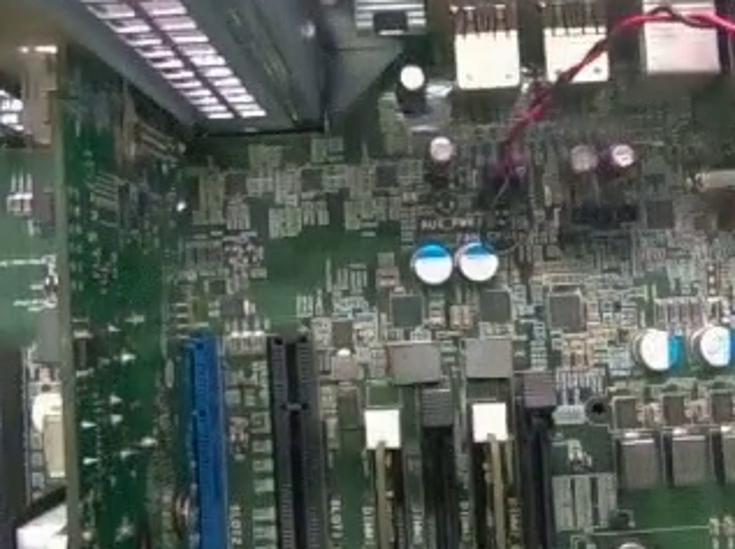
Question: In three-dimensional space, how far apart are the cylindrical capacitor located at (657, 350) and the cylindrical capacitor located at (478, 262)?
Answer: Approximately 1.6 inches.

